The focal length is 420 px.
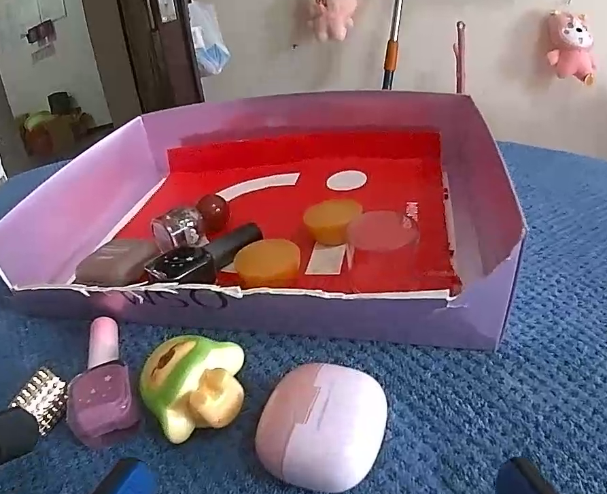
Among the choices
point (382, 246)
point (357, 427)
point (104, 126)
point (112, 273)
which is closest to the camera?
point (357, 427)

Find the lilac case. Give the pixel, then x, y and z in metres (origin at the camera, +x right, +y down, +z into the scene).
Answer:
[323,437], at (0.006, 0.064, 0.131)

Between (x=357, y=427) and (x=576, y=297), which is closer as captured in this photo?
(x=357, y=427)

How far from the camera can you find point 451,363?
0.177m

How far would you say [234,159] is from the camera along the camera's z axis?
38.2cm

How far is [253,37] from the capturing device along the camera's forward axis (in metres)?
1.329

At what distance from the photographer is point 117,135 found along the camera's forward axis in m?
0.361

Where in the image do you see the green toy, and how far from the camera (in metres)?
(187, 386), 0.148 metres

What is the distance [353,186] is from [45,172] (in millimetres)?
510

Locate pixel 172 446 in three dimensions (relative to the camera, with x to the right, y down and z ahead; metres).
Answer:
(-0.058, 0.083, 0.158)

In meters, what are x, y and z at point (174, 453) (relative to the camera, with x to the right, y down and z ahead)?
(-0.056, 0.084, 0.154)

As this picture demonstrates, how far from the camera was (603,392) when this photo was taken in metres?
0.148

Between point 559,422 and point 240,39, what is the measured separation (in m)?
1.495

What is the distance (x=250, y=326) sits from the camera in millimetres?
204

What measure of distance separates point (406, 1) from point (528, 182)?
1.086 meters

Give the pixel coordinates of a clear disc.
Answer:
(384, 233)

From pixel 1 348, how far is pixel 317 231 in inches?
9.15

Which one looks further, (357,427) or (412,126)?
(412,126)

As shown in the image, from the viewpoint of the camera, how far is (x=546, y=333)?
184mm

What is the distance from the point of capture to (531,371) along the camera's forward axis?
0.165 m
